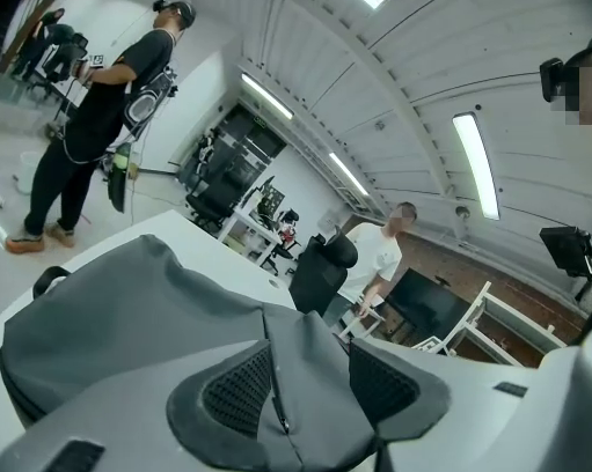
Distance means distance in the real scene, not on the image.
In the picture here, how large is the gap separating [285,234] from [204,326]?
304.9cm

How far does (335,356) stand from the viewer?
23.6 cm

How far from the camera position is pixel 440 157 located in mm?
1800

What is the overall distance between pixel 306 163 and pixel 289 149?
60.2 cm

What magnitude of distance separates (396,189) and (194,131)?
4.71 meters

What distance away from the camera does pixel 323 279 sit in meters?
0.96

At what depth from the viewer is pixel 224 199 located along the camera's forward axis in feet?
8.41

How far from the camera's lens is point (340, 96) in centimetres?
229.3

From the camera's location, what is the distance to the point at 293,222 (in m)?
3.77

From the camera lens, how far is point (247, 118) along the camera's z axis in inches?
173.49

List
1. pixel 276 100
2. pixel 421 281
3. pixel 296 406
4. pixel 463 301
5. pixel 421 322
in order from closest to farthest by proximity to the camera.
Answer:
pixel 296 406 → pixel 463 301 → pixel 421 322 → pixel 421 281 → pixel 276 100

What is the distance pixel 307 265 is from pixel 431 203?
3121mm

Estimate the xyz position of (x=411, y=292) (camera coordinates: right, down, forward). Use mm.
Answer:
(1825, 863, 2336)

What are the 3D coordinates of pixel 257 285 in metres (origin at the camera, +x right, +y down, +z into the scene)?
(-0.145, 0.182, 0.634)

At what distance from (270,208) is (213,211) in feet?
3.79

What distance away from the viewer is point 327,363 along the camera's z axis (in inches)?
8.89

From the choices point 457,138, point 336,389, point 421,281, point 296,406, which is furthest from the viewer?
point 421,281

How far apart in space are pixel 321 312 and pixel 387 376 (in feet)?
3.60

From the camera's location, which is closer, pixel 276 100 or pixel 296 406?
pixel 296 406

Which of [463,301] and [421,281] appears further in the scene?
[421,281]

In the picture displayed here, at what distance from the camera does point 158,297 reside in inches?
7.49

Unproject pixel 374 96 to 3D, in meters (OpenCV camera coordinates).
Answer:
(0.966, -1.835, 1.844)

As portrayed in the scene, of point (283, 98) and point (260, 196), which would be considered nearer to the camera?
point (260, 196)
